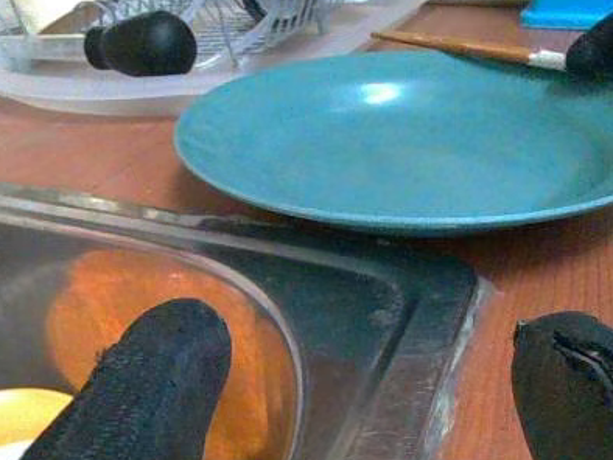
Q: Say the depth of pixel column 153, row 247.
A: around 0.283 m
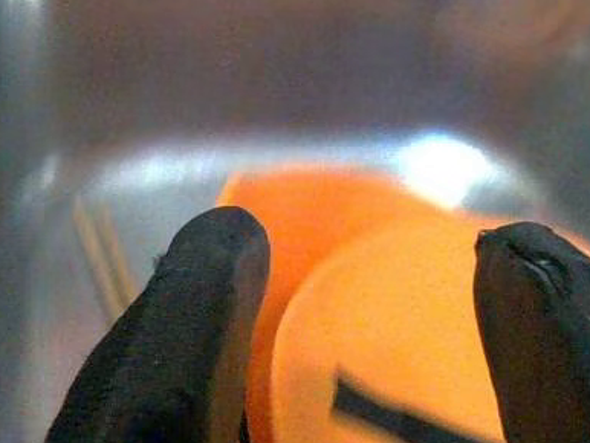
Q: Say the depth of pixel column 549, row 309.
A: around 0.075 m
